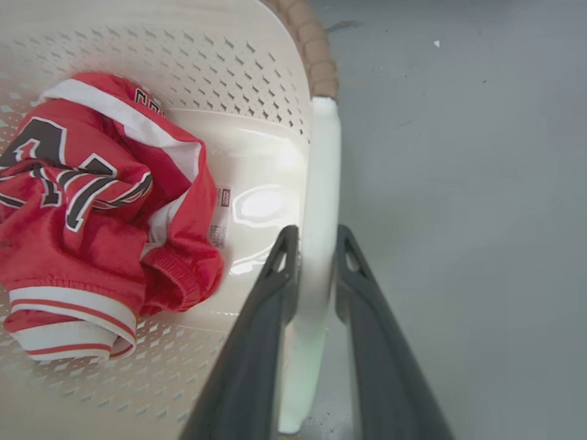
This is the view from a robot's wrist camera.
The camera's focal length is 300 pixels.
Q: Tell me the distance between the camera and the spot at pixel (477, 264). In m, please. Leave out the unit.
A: 0.241
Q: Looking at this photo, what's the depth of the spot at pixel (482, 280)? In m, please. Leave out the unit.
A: 0.239
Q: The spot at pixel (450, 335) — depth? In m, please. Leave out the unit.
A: 0.243
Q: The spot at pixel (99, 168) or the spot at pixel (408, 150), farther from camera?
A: spot at pixel (408, 150)
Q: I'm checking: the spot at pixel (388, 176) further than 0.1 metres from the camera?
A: yep
